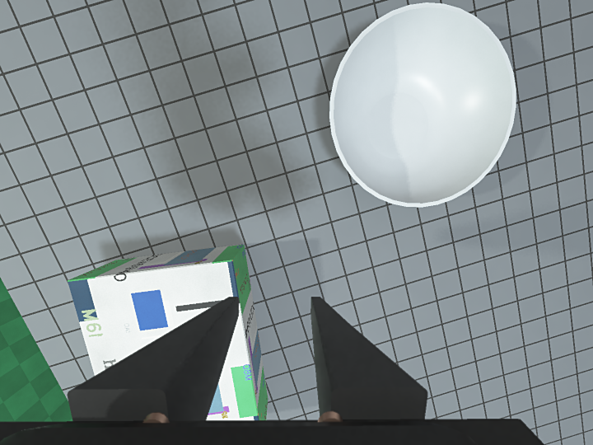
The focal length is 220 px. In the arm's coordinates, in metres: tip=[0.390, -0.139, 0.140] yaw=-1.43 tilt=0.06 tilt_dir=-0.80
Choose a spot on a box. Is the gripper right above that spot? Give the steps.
Box: pixel (167, 300)
Spot straight below the gripper: (279, 247)
Offset right in the picture ≈ -0.085 m
Offset up in the picture ≈ -0.026 m
Picture right, in the arm's axes = (cos(yaw), sin(yaw)) = (cos(-1.43), sin(-1.43)) = (0.140, -0.990)
Picture up, in the arm's axes = (-sin(yaw), cos(yaw)) = (0.990, 0.140)
Move = offset right · picture right + offset up · picture up = -0.085 · (0.140, -0.990) + (-0.026) · (0.990, 0.140) = (-0.038, 0.081) m
New position = tip + move = (0.390, -0.139) + (-0.038, 0.081) = (0.352, -0.058) m
Distance to move = √((-0.038)² + 0.081²) = 0.089 m
Lined up (within 0.02 m)? 0.089 ≥ 0.02, so no
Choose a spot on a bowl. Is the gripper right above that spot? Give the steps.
Bowl: pixel (422, 105)
Spot straight below the gripper: (279, 247)
Offset right in the picture ≈ 0.132 m
Offset up in the picture ≈ 0.134 m
Picture right, in the arm's axes = (cos(yaw), sin(yaw)) = (cos(-1.43), sin(-1.43)) = (0.140, -0.990)
Picture up, in the arm's axes = (-sin(yaw), cos(yaw)) = (0.990, 0.140)
Move = offset right · picture right + offset up · picture up = 0.132 · (0.140, -0.990) + 0.134 · (0.990, 0.140) = (0.151, -0.112) m
New position = tip + move = (0.390, -0.139) + (0.151, -0.112) = (0.541, -0.251) m
Distance to move = √(0.151² + (-0.112)²) = 0.188 m
Lined up (within 0.02 m)? 0.188 ≥ 0.02, so no
